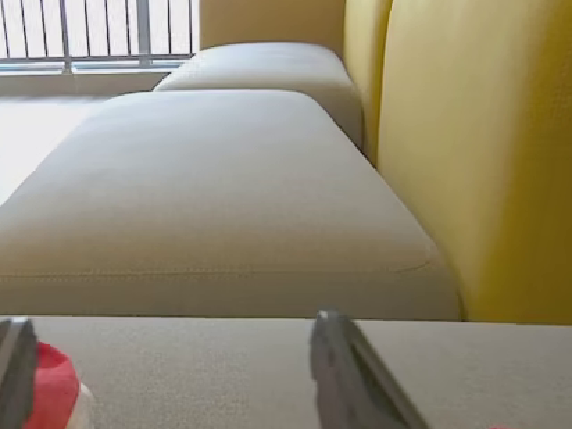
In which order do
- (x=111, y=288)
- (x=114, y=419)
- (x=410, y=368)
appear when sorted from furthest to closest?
(x=111, y=288), (x=410, y=368), (x=114, y=419)

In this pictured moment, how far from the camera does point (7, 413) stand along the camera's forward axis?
0.280ft

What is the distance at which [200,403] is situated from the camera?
0.387 m

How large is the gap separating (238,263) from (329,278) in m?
0.096

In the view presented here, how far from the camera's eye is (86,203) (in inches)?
32.46

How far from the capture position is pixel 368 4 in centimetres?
196.6

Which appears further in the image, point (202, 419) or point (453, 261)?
point (453, 261)

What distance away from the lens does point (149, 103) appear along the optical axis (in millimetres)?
1537

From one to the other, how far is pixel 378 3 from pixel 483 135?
3.734ft

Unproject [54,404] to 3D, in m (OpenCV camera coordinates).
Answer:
(-0.107, 0.088, 0.300)

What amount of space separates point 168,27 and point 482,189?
11.728 ft

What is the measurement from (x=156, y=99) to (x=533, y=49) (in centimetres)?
103.6

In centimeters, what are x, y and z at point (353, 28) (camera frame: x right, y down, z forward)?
(20.8, -60.7, 239.9)

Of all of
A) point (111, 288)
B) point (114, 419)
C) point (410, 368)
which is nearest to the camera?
point (114, 419)

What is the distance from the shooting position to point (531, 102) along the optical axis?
68.2cm

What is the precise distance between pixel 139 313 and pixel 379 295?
0.251 m

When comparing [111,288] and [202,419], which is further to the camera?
[111,288]

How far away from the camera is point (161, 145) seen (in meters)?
1.127

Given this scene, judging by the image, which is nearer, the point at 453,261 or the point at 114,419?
the point at 114,419

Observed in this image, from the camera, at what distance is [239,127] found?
127.0 centimetres

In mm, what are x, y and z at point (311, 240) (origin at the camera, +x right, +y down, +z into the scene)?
(25, 29, 756)

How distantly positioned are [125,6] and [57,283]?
11.911 feet

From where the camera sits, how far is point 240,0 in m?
2.985
